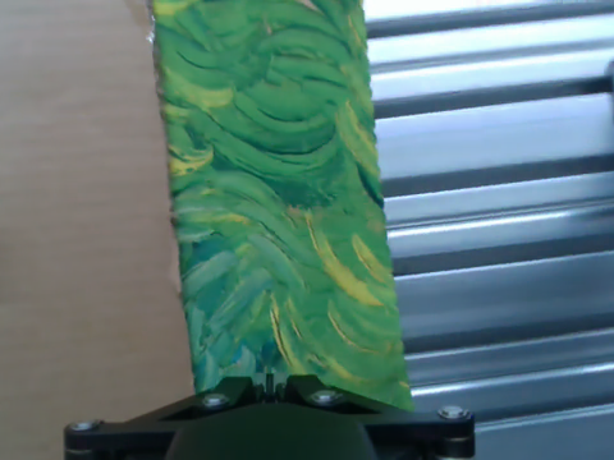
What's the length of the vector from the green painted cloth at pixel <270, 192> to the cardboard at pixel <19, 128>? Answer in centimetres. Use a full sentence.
Measured in 3D, the distance from the green painted cloth at pixel <270, 192> to the cardboard at pixel <19, 128> is 12.2 centimetres.
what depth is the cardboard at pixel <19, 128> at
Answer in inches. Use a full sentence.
The cardboard at pixel <19, 128> appears at a camera distance of 10.5 inches.
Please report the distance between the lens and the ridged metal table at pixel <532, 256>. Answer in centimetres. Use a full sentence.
From the lens, the ridged metal table at pixel <532, 256> is about 29.6 centimetres away.
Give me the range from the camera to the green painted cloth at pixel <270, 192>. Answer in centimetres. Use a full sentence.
Relative to the camera, the green painted cloth at pixel <270, 192> sits at a depth of 28.4 centimetres.
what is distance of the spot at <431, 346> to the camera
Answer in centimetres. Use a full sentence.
In this image, the depth of the spot at <431, 346> is roughly 29.3 centimetres.
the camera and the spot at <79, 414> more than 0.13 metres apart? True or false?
True
